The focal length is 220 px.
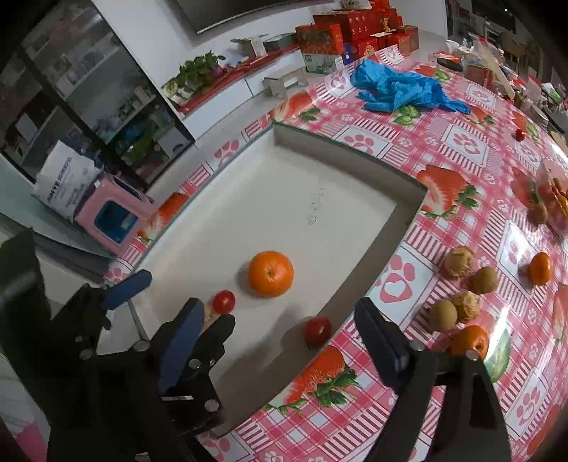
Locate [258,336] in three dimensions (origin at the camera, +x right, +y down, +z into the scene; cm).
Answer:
(-1.8, 8.3, 18.3)

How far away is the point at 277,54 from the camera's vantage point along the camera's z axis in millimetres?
1182

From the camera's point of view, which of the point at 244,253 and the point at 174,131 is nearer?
the point at 244,253

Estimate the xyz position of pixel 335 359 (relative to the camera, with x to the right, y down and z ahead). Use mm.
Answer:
(47, 96, 159)

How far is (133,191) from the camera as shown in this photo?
1.03 metres

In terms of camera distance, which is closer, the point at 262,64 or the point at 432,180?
the point at 432,180

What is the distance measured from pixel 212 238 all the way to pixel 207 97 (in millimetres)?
1355

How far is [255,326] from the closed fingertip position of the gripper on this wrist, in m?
0.07

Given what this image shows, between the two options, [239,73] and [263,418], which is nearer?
[263,418]

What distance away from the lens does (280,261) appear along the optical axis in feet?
0.58

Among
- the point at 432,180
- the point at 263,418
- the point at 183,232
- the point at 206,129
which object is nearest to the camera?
the point at 263,418

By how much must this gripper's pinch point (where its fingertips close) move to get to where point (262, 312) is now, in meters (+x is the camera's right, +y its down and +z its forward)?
(-0.015, 0.026, 0.062)

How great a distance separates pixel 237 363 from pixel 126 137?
142.9cm

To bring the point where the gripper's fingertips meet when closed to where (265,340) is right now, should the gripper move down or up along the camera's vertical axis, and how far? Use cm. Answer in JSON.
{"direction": "down", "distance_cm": 5.0}

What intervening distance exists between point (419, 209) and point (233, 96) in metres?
1.55

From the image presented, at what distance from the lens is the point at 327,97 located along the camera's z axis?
0.30m

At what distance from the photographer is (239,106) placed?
4.408 ft

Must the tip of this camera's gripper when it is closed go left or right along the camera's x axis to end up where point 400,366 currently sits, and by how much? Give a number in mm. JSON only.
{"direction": "right", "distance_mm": 45}

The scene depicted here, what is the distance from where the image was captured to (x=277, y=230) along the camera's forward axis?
22.3 cm

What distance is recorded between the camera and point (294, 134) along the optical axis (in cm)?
24.7

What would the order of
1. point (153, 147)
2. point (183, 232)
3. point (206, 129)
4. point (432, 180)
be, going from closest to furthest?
point (432, 180), point (183, 232), point (153, 147), point (206, 129)

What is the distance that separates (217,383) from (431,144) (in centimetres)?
37.4

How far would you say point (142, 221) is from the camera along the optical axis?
100.5 centimetres

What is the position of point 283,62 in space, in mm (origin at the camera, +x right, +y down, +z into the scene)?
(37, -1392, 1262)

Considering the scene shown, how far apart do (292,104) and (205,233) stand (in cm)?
22.6

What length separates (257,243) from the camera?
224 mm

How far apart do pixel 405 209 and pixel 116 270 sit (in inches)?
14.41
